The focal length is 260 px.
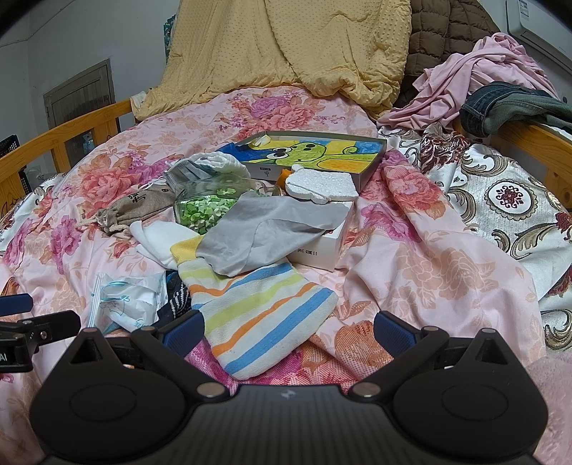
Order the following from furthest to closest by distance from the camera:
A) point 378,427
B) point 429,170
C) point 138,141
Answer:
point 138,141 → point 429,170 → point 378,427

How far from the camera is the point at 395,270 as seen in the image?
0.771 feet

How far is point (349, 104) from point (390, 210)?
0.614 metres

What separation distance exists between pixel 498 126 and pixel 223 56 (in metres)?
1.034

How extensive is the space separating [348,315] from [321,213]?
0.129 metres

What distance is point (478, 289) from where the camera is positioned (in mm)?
179

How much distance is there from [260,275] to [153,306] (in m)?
0.107

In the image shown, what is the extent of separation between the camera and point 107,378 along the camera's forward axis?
0.049 metres

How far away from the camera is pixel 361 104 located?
76.9 centimetres

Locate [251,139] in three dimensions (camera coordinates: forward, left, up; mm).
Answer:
(669, 104, 293)

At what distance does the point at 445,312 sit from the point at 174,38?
1.564m

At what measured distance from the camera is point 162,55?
1133 mm

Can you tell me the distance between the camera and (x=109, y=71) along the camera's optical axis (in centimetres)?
116.9

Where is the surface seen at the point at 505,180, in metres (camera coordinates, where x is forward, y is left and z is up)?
(0.266, -0.297, 0.092)

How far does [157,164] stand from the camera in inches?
20.65

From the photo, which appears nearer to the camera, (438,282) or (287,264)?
(438,282)

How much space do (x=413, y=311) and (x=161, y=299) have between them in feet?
0.733

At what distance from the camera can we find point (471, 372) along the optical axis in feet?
0.173

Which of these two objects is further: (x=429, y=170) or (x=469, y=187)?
(x=429, y=170)

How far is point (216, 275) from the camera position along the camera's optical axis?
0.269 m

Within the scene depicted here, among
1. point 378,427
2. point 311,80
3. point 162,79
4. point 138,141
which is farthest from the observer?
point 162,79

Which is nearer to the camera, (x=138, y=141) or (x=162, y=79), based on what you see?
(x=138, y=141)

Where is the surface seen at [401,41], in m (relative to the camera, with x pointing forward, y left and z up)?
(0.640, -0.382, 0.706)
